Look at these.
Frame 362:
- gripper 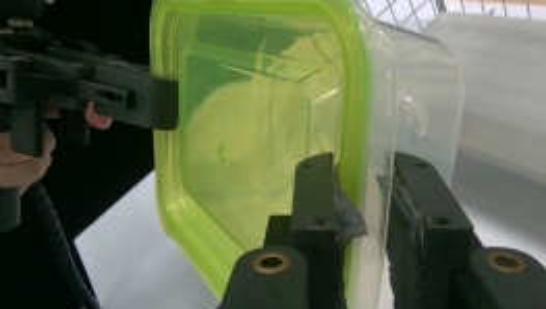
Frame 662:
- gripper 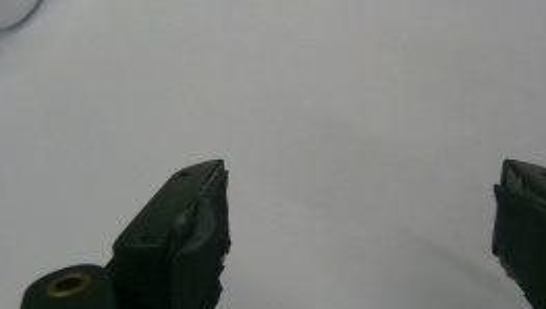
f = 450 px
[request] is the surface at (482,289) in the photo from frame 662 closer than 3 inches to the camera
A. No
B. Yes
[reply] A
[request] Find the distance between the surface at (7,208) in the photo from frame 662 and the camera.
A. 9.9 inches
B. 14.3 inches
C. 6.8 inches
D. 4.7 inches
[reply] A
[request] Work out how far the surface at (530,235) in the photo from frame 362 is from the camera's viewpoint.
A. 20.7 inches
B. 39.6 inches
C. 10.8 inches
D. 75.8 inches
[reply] C
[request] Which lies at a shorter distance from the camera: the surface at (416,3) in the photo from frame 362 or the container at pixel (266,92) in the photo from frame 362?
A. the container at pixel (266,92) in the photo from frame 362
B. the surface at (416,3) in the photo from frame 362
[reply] A
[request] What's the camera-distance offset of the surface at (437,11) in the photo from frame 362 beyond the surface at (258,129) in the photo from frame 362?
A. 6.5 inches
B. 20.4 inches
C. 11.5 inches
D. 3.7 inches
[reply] C
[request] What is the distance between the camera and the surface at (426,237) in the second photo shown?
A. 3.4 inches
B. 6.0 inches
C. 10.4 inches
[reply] B
